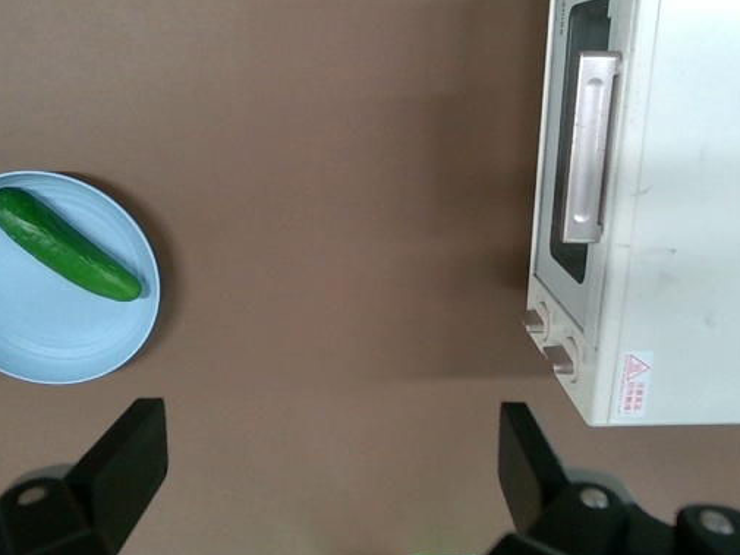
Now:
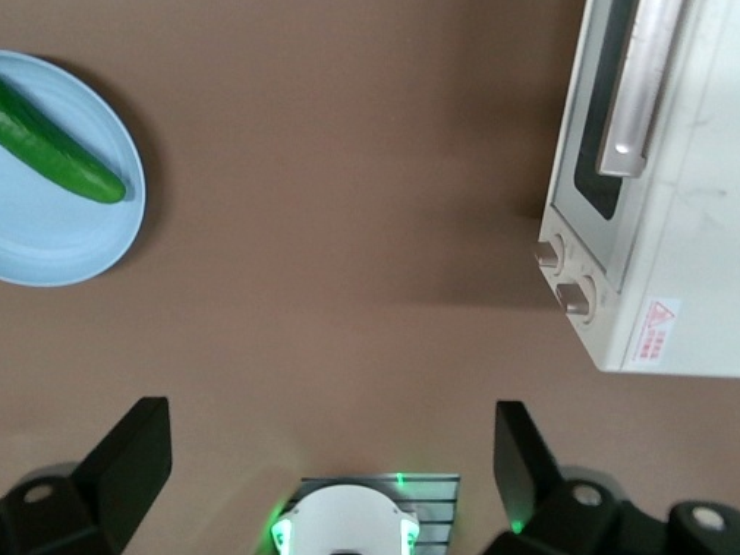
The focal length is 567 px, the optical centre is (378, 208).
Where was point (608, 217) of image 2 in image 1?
[581, 281]
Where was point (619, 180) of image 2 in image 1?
[585, 247]
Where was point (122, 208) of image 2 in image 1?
[138, 305]
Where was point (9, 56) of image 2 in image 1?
[38, 175]
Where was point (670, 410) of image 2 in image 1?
[680, 472]
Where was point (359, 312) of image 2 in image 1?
[365, 391]
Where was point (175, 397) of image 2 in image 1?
[189, 490]
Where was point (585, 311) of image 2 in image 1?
[570, 370]
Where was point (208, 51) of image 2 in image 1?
[214, 159]
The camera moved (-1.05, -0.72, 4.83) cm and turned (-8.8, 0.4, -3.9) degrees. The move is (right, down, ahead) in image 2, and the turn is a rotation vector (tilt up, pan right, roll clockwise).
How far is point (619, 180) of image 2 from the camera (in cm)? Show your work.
Same point in image 1: (585, 247)
Lens distortion: small
With the camera's turn undone = (585, 247) rotated by (8.8, -0.4, 3.9) degrees = (580, 174)
Disparity in x = 580 - 619 = -39 px
Pixels from centre = 580 - 378 = 202 px
Depth = (focal length × move right - pixels from centre × move ahead) / disparity = (567 × (-1.05) - 202 × 4.83) / (-39) = (-595.35 - 975.66) / (-39) = -1571.01 / (-39) = 40.3 cm
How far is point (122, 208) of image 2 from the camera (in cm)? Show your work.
Same point in image 1: (138, 305)
Lens distortion: small
With the camera's turn undone = (138, 305) rotated by (8.8, -0.4, 3.9) degrees = (133, 201)
Disparity in x = 133 - 122 = 11 px
Pixels from centre = 133 - 378 = -245 px
Depth = (focal length × move right - pixels from centre × move ahead) / disparity = (567 × (-1.05) - (-245) × 4.83) / 11 = (-595.35 - (-1183.35)) / 11 = 588 / 11 = 53.5 cm
